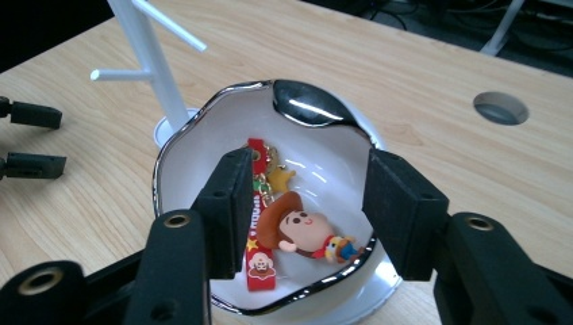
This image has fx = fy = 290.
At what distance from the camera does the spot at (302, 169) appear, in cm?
21.0 centimetres.

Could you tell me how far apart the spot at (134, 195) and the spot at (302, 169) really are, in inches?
6.2 inches.

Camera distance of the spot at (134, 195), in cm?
26.2 centimetres.

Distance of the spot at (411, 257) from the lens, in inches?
3.0 inches.

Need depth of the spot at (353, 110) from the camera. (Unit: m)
0.144 metres.

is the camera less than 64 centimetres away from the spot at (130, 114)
Yes.

